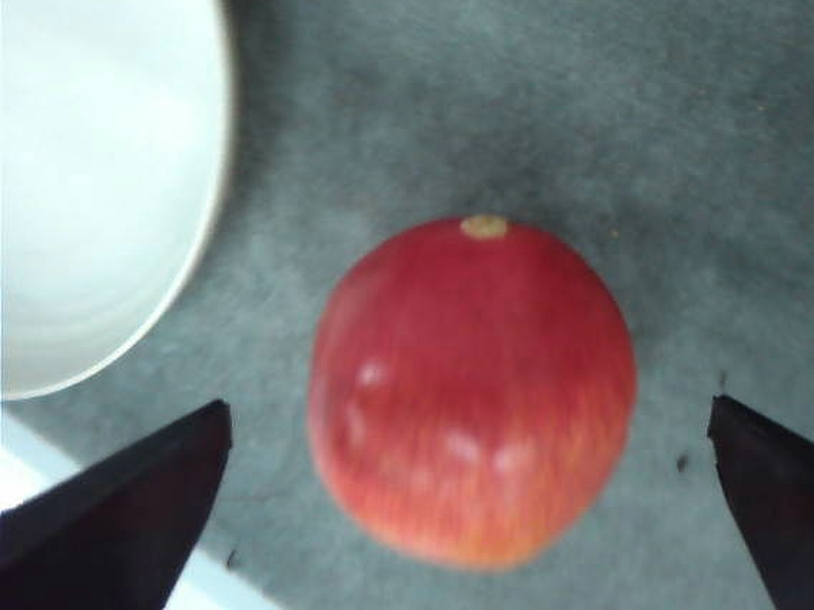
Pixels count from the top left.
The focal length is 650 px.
> With sorted(objs, key=lambda o: o.x), would the white plate at pixel x=116, y=50 appear before or after a detection at the image's centre column?
Before.
> If this photo were printed and then turned round through a full circle, which side would the white plate at pixel x=116, y=50 be on, left or right?
Left.
